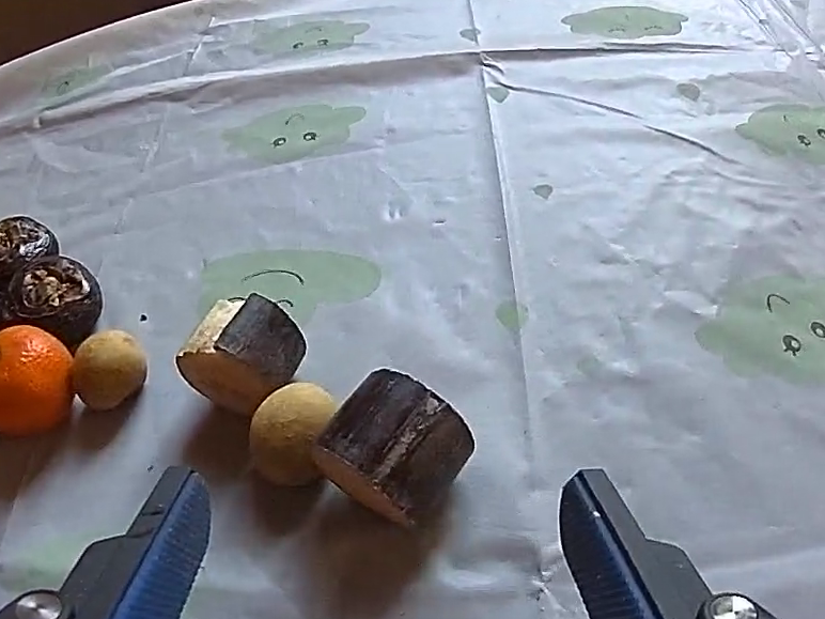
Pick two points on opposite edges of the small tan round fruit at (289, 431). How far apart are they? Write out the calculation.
Actual span ≈ 3.0 cm
Edges: (277, 485), (301, 381)
Apparent span = sqrt((301 - 277)^2 + (485 - 381)^2) = 107 px
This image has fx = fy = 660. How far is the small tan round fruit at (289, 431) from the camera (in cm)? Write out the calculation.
Distance = focal length * actual span / apparent span = 660 * 3.0 / 107 = 18.5 cm
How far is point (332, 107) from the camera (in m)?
0.308
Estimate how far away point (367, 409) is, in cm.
16.0
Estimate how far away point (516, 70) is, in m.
0.305
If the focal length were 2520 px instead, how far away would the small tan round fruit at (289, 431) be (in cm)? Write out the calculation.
Distance = focal length * actual span / apparent span = 2520 * 3.0 / 107 = 70.7 cm
